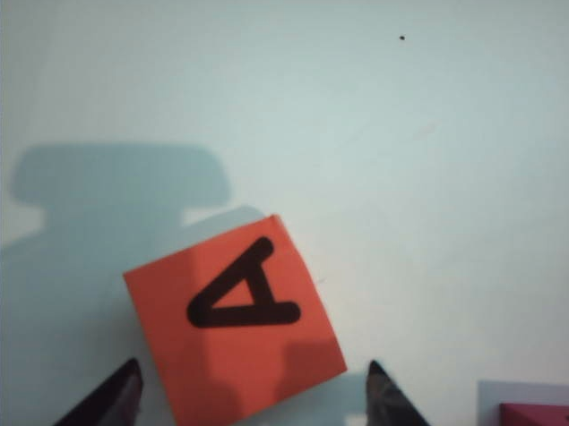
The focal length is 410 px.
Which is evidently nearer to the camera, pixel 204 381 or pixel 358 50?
pixel 204 381

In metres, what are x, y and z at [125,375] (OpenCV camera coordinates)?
(-0.034, 0.035, 0.088)

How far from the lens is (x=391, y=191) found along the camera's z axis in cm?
17.3

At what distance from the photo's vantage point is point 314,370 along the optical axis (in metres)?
0.112

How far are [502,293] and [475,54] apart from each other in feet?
0.349

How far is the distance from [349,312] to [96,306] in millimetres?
101

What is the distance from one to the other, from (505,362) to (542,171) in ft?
0.272

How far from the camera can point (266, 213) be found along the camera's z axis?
17.0 cm

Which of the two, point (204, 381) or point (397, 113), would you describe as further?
point (397, 113)

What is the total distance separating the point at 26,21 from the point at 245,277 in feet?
0.511

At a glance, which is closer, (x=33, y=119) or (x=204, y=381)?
(x=204, y=381)

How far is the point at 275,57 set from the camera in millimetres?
180

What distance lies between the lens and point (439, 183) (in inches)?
6.87

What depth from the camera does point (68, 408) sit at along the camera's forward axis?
15.7 cm

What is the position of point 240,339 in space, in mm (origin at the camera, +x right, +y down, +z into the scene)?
(-12, 35, 113)

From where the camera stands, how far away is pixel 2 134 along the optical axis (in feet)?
0.560

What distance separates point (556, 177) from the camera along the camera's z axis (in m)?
0.176

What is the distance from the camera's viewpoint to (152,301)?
11.3 cm

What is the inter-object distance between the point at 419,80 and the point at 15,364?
20.3 centimetres

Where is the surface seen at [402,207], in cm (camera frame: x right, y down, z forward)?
(5.0, -0.2, 17.2)

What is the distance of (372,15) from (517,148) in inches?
3.44
